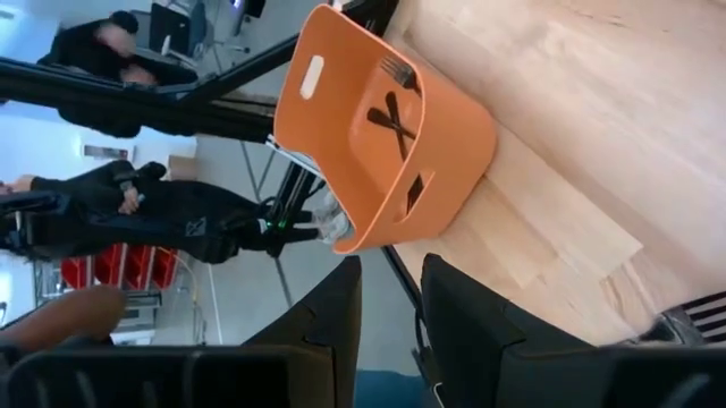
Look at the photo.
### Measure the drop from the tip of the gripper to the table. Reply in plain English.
The tips are 23.2 cm up.

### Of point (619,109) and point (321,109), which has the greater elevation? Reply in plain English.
It's point (321,109).

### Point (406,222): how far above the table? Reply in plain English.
Its height is 7.9 cm.

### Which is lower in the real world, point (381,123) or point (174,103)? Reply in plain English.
Point (381,123) is lower.

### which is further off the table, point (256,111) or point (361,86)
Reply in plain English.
It's point (256,111).

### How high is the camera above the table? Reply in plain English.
It's 30.5 cm up.

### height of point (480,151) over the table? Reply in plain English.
Its height is 2.9 cm.

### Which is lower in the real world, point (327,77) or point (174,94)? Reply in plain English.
Point (327,77) is lower.

